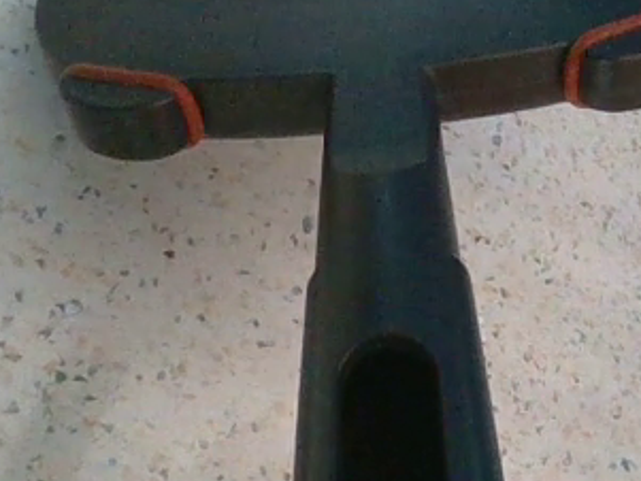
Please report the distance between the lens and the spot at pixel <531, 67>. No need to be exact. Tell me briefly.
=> Around 148 mm.
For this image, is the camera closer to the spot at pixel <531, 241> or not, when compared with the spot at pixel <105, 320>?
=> Nope.
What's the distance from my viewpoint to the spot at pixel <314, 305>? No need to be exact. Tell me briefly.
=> 111 mm.
